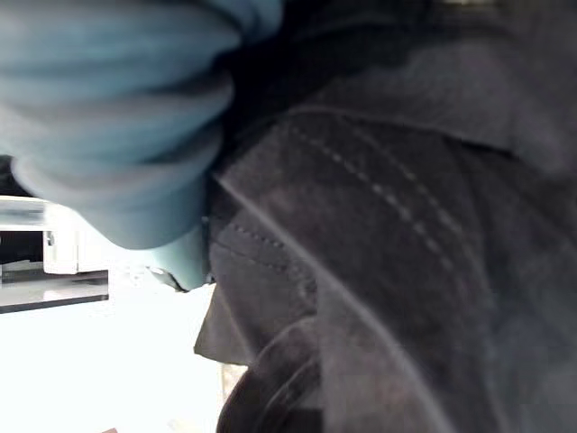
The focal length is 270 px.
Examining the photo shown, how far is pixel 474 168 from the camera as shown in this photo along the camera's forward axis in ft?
0.207

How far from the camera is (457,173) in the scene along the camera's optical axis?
0.062 meters

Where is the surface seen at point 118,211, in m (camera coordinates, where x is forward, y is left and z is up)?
(0.073, 0.044, 0.004)

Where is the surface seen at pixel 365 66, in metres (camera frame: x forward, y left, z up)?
(0.072, -0.022, 0.042)

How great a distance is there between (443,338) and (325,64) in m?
0.072

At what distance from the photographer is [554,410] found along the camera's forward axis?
61mm

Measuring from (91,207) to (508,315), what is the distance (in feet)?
0.321

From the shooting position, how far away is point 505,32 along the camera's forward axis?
0.070m

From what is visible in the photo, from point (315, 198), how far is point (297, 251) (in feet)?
0.043

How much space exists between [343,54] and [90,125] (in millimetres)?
71

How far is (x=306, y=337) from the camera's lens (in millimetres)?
82

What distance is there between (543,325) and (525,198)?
27mm

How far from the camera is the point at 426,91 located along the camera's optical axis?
0.068m

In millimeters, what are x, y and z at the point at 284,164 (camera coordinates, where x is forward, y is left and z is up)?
(71, -1, 16)

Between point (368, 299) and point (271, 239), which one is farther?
point (271, 239)

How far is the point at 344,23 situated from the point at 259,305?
0.084m

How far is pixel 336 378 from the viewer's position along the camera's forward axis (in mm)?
63

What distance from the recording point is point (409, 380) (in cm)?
4.9

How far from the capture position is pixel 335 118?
0.070m
